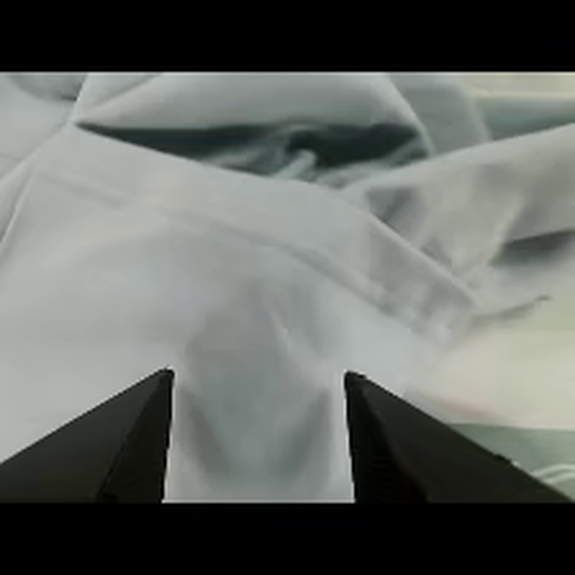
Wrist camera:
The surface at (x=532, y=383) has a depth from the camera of 25.5 cm.
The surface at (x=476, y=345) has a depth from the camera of 25.6 cm.
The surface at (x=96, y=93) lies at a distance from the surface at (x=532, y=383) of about 21.4 cm.
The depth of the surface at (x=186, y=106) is 24.5 cm.
